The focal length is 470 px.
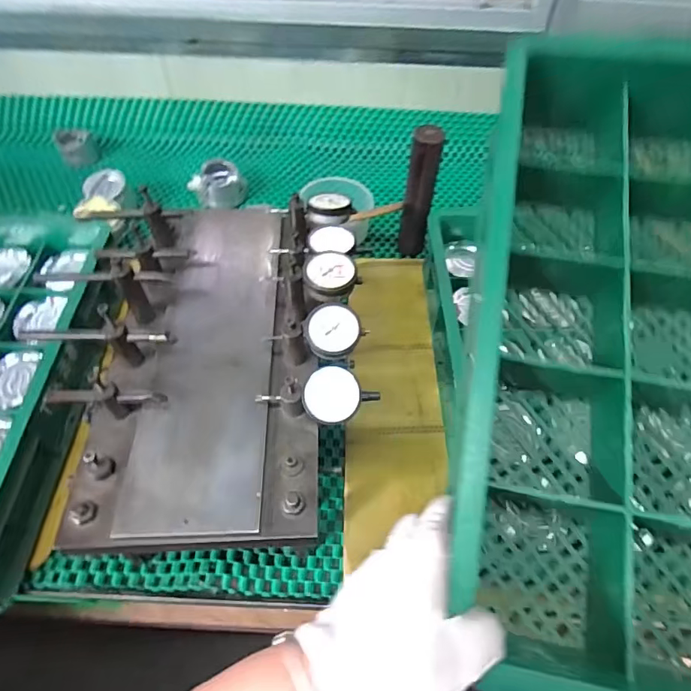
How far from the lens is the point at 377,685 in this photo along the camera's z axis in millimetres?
227

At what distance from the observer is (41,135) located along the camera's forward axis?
40.20 inches

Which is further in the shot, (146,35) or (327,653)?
(146,35)

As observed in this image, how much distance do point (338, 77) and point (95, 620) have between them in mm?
1136

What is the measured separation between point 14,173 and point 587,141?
1.081m

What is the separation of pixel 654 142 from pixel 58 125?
1.123 meters

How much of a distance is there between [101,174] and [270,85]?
0.382 m

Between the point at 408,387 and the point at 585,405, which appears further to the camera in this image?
the point at 408,387

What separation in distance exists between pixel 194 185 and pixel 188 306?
446 mm

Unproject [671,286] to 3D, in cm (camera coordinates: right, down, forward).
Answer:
(26.7, -4.8, 38.4)

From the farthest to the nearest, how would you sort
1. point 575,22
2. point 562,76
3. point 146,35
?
point 146,35
point 575,22
point 562,76

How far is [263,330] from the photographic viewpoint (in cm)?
52.4

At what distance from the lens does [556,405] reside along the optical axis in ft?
1.306

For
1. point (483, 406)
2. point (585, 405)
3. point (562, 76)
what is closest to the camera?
point (483, 406)

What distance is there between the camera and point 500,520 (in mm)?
364

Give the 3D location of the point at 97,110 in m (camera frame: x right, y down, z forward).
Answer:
(-0.534, -0.506, 1.008)

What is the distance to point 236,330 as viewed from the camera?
0.523 meters

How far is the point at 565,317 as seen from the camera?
431 millimetres

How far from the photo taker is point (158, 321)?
534 millimetres

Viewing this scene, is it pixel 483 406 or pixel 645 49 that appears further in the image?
pixel 645 49

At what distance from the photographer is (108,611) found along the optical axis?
0.862 meters

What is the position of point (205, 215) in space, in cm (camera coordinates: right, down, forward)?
(-19.3, -17.9, 64.7)

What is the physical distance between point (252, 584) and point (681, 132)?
65.6cm
